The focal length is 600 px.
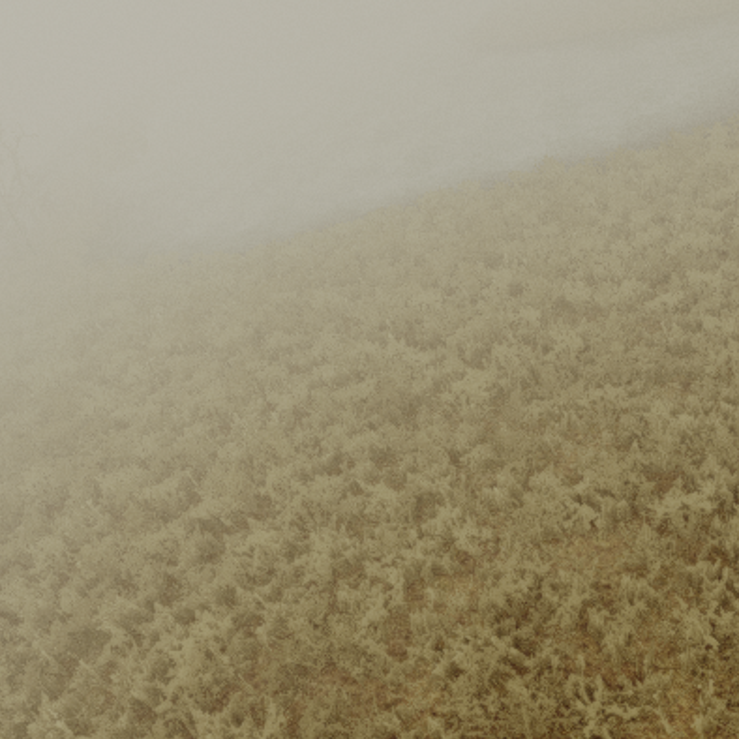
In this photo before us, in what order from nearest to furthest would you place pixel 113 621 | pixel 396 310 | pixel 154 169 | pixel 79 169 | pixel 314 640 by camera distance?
1. pixel 314 640
2. pixel 113 621
3. pixel 396 310
4. pixel 154 169
5. pixel 79 169

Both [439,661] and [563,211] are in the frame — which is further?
[563,211]

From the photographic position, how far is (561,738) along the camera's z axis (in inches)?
182

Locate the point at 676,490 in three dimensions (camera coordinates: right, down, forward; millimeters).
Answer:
(3017, 1192, 5513)

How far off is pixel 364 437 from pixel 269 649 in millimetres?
2879

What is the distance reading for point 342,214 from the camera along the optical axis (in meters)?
17.5

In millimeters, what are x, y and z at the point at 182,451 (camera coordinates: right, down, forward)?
(-2685, 1224, 9250)

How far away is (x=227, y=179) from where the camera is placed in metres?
26.3

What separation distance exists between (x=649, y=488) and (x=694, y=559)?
783 mm

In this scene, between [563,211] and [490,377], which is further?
[563,211]

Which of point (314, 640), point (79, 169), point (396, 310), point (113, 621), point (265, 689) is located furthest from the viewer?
point (79, 169)

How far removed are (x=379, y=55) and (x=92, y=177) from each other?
2187 centimetres

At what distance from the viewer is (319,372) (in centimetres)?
1021

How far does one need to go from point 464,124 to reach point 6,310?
1572 centimetres

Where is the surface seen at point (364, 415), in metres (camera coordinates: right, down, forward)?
(-0.02, 0.67, 8.67)

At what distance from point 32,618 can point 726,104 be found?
18.0 metres

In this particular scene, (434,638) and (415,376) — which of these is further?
(415,376)

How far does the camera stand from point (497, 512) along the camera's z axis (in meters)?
6.75

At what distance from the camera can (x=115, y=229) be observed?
24847mm

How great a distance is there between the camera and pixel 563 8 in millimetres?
31755

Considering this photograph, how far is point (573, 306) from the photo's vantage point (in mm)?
9375
